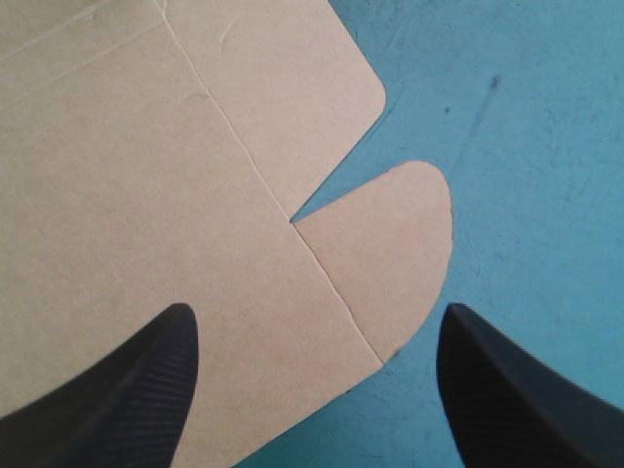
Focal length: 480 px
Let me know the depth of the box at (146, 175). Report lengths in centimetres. 29.9 cm
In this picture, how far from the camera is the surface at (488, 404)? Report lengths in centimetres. 9.2 cm
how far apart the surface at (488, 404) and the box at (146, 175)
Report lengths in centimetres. 25.4 cm
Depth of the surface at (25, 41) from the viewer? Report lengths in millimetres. 311 mm
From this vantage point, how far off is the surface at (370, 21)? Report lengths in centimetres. 32.0 cm
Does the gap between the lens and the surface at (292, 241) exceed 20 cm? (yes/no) Yes
